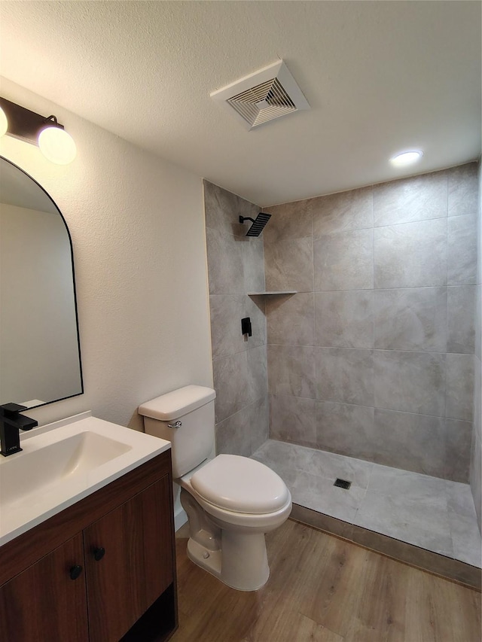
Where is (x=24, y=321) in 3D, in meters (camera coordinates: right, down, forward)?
(-0.86, 0.00, 1.20)

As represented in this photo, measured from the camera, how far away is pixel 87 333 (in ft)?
4.58

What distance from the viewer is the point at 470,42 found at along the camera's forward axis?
102 centimetres

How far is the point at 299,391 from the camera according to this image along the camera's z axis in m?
2.71

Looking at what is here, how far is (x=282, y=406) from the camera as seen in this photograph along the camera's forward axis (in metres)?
2.81

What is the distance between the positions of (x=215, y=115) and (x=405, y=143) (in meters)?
1.08

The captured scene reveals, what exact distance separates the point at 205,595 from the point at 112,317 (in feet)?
4.59

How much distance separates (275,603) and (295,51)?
2.23 metres

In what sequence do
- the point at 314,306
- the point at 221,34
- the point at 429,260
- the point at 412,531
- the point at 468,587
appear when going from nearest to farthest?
the point at 221,34 → the point at 468,587 → the point at 412,531 → the point at 429,260 → the point at 314,306

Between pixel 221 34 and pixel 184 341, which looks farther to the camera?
pixel 184 341

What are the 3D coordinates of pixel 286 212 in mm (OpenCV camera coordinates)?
(401, -954, 2664)

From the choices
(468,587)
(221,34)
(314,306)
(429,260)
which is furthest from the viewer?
(314,306)

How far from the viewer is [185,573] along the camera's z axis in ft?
5.10

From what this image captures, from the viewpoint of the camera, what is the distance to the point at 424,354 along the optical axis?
2189 millimetres

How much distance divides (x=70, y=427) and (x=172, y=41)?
1.46 m

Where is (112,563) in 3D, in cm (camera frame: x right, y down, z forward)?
(-42, 78, 98)

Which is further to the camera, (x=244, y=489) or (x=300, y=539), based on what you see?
(x=300, y=539)

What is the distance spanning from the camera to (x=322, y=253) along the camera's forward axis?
251 centimetres

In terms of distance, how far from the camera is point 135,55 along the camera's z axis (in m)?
1.02

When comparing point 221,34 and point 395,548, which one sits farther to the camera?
point 395,548

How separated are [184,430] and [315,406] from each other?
1.43 m

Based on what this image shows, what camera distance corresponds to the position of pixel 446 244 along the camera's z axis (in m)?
2.06

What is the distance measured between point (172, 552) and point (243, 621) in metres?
0.48
